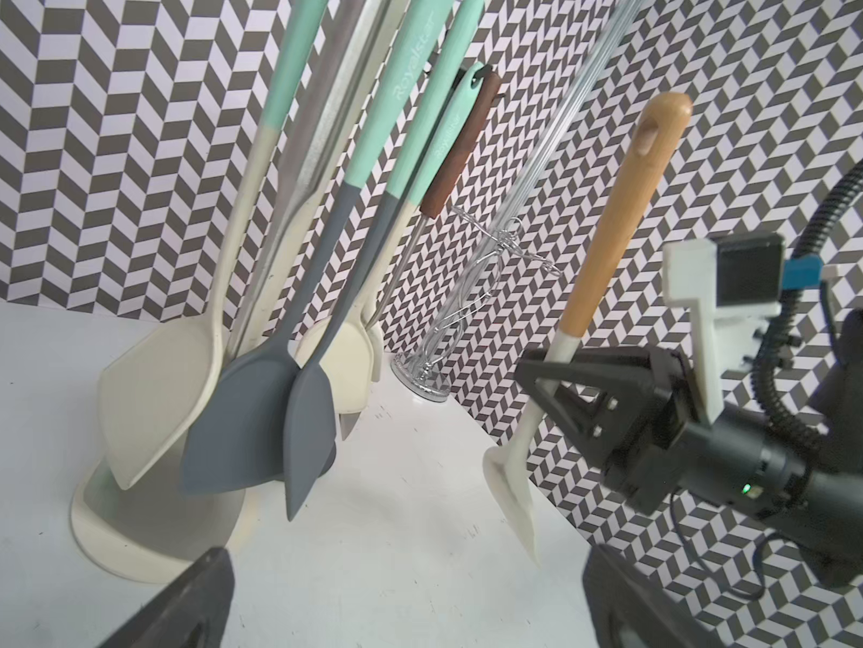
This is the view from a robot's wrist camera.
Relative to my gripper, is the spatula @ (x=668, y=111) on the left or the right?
Right

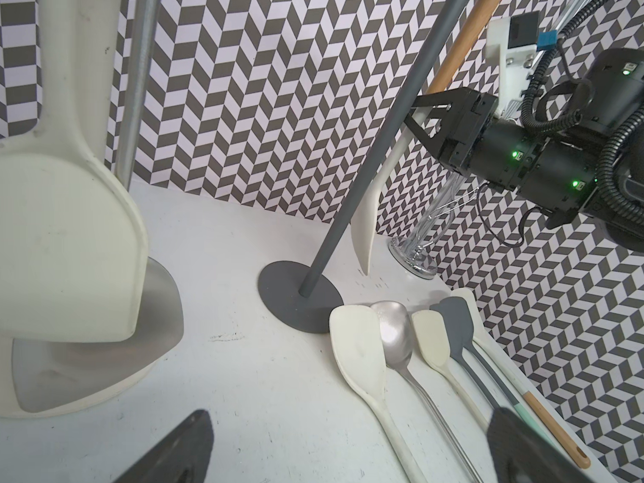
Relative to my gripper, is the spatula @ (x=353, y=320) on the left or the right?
Right

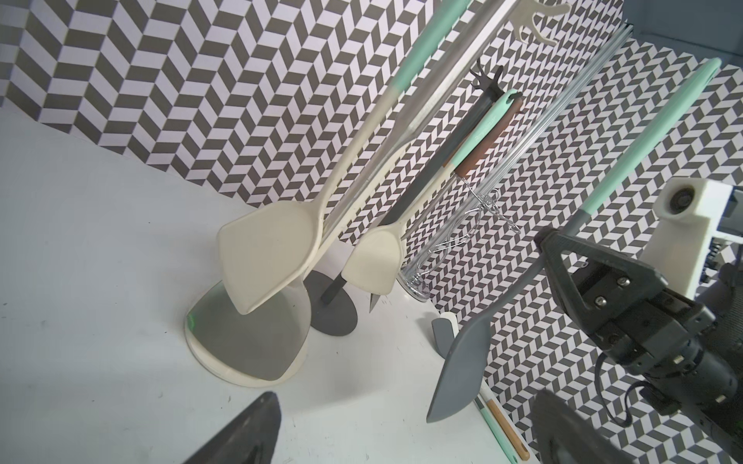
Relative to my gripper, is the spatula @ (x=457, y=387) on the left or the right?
Right

